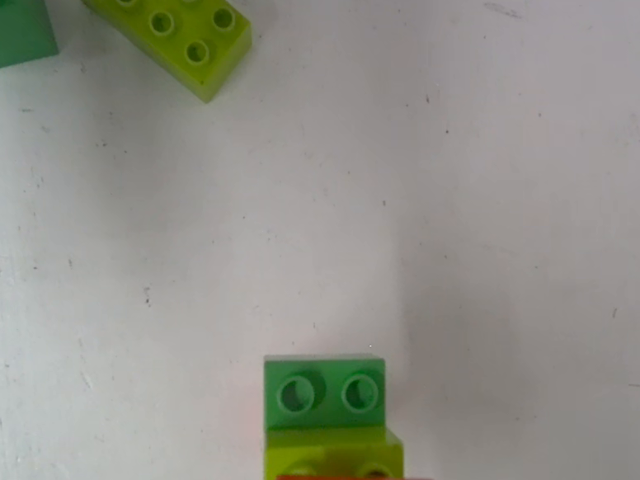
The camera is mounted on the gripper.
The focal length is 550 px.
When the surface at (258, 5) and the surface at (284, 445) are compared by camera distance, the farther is the surface at (258, 5).
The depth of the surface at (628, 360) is 25.3 cm.
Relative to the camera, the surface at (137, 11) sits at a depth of 22.6 cm.
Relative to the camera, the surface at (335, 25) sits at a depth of 25.4 cm.
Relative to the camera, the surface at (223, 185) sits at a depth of 24.1 cm.
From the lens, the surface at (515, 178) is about 25.6 cm away.
